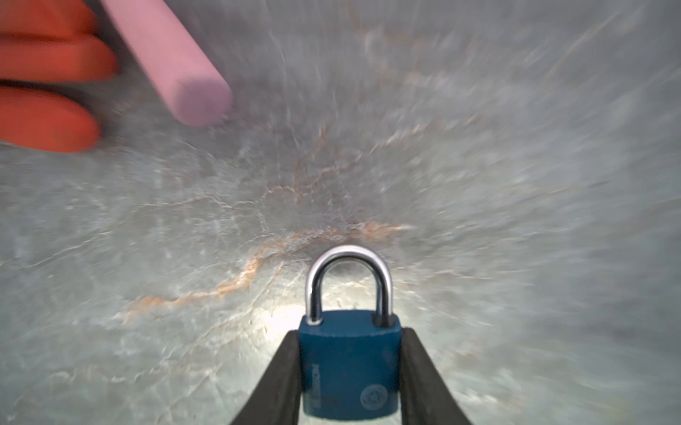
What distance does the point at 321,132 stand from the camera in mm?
136

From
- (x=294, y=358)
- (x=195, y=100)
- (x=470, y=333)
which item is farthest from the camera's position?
(x=470, y=333)

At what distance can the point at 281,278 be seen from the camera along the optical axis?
143 millimetres

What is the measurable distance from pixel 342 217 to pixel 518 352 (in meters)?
0.142

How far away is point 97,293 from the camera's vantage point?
0.139m

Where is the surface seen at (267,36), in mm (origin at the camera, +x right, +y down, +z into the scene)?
(-42, -88, 130)

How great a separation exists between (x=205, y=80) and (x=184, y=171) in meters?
0.058

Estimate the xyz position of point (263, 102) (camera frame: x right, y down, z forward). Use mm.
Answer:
(-46, -55, 133)

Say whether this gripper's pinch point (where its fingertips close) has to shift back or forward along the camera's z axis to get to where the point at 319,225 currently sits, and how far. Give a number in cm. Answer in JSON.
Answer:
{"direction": "forward", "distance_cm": 4.7}

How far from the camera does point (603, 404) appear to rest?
16.3cm

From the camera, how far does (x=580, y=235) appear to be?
15.0cm

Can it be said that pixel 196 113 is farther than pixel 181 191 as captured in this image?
No

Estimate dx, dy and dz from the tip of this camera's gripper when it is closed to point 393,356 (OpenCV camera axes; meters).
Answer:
(0.018, -0.003, -0.011)

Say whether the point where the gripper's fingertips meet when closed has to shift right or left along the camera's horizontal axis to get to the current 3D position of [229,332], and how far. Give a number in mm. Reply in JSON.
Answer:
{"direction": "left", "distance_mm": 69}

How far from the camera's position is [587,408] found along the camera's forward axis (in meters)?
0.163

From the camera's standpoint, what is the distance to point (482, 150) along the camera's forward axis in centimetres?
14.2

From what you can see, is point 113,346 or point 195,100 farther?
point 113,346

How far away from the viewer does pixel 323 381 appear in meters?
0.067

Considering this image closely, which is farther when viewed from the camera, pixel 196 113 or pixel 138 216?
pixel 138 216

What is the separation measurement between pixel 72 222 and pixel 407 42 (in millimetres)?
211

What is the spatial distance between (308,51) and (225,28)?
0.149ft

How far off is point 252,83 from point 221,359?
0.154 meters

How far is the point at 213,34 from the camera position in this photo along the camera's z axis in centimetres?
12.8

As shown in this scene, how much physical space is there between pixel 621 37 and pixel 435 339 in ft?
0.661

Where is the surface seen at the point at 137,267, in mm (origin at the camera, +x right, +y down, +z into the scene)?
(-120, 31, 139)

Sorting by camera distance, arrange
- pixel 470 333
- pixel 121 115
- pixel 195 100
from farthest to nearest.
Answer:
pixel 470 333 → pixel 121 115 → pixel 195 100

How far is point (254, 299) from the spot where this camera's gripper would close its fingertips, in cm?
7.3
